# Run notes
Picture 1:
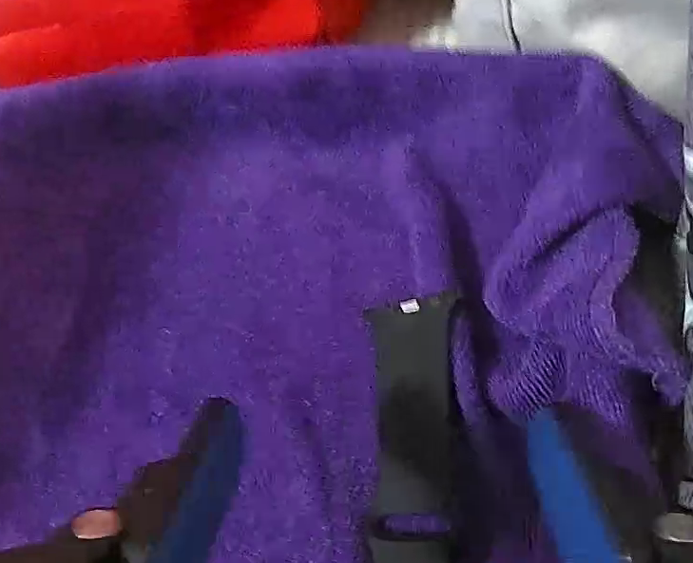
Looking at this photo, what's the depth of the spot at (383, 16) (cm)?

23.7 centimetres.

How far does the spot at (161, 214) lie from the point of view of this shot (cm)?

21.0 centimetres.

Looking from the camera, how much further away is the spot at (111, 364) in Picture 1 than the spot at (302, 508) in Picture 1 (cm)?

3.9 centimetres.

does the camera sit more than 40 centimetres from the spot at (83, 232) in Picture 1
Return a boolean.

False

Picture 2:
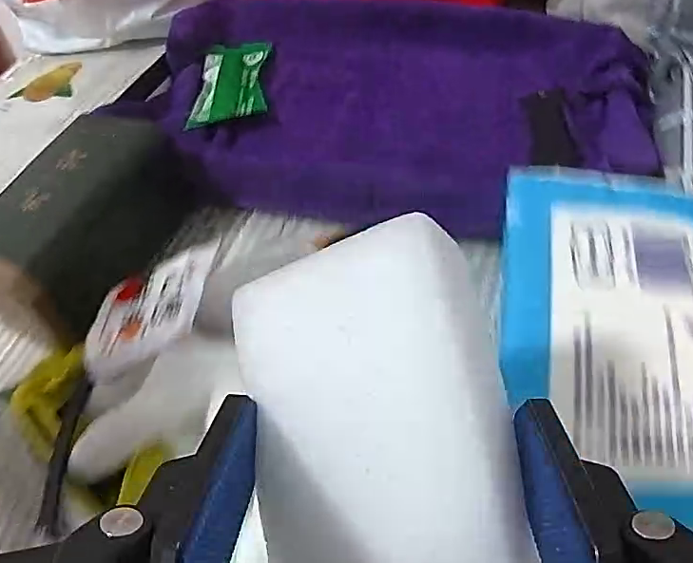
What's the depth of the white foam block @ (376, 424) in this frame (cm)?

10.5 centimetres.

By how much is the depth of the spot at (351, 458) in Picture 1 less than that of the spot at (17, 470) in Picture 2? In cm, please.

9.1 centimetres.

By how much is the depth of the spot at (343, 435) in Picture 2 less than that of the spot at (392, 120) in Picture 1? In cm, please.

7.4 centimetres.

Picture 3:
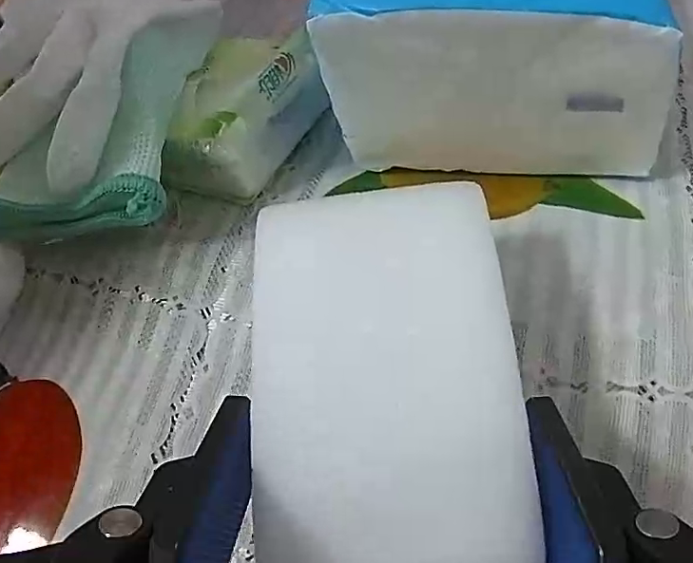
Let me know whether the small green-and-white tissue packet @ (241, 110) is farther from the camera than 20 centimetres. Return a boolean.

False

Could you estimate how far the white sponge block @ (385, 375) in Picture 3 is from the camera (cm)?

10.9 centimetres.

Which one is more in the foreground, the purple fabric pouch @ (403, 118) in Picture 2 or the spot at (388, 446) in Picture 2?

The spot at (388, 446) in Picture 2.

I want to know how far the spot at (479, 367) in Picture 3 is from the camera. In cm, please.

10.6 centimetres.

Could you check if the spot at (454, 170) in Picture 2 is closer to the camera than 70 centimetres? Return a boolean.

True

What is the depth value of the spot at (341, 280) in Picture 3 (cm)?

12.0 centimetres.

